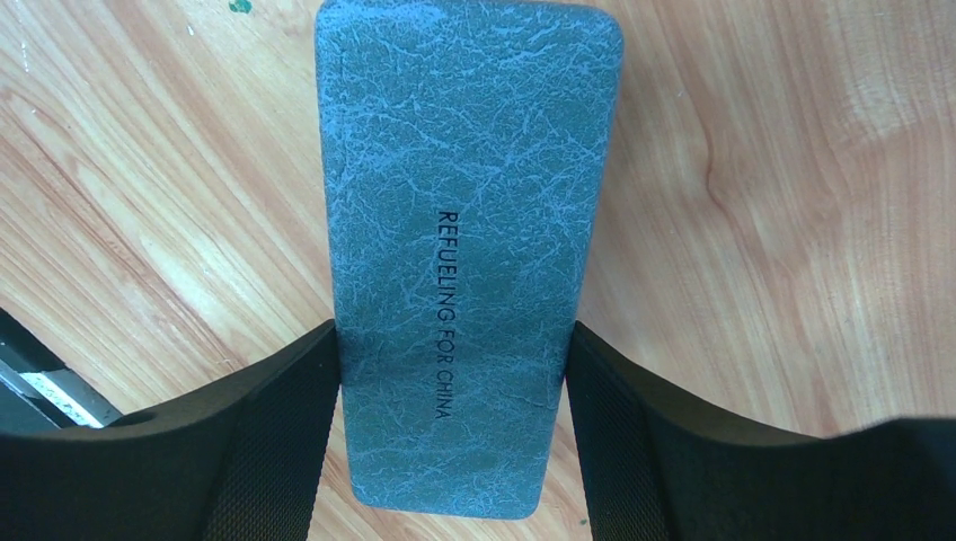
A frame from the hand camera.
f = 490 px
What is the Euclidean distance from the gripper fingertips to the case seen at <468, 203> (mm)? Return JSON.
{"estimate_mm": 50}
